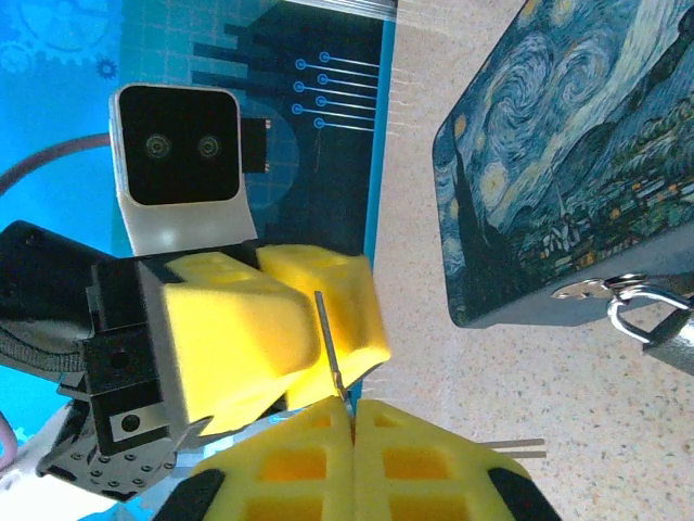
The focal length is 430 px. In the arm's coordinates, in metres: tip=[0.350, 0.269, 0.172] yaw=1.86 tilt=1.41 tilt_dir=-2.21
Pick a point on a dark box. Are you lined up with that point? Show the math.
Dark box: pixel (564, 152)
Going straight down, the gripper lands at: (674, 427)
Offset right in the picture ≈ -0.005 m
Offset up in the picture ≈ 0.098 m
Picture right, in the arm's axes = (cos(yaw), sin(yaw)) = (cos(1.86), sin(1.86)) = (-0.285, 0.958)
Picture up, in the arm's axes = (-sin(yaw), cos(yaw)) = (-0.958, -0.285)
Move = offset right × picture right + offset up × picture up = -0.005 × (-0.285, 0.958) + 0.098 × (-0.958, -0.285) = (-0.092, -0.033) m
Goal = tip + move = (0.350, 0.269) + (-0.092, -0.033) = (0.258, 0.236) m
Distance to move = √((-0.092)² + (-0.033)²) = 0.098 m
Lined up (within 0.02 m)? 0.098 ≥ 0.02, so no
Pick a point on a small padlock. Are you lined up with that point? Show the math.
Small padlock: pixel (651, 315)
Going straight down, the gripper lands at: (674, 427)
Offset right in the picture ≈ -0.055 m
Offset up in the picture ≈ 0.055 m
Picture right, in the arm's axes = (cos(yaw), sin(yaw)) = (cos(1.86), sin(1.86)) = (-0.285, 0.958)
Picture up, in the arm's axes = (-sin(yaw), cos(yaw)) = (-0.958, -0.285)
Move = offset right × picture right + offset up × picture up = -0.055 × (-0.285, 0.958) + 0.055 × (-0.958, -0.285) = (-0.037, -0.068) m
Goal = tip + move = (0.350, 0.269) + (-0.037, -0.068) = (0.313, 0.201) m
Distance to move = √((-0.037)² + (-0.068)²) = 0.077 m
Lined up (within 0.02 m)? 0.077 ≥ 0.02, so no
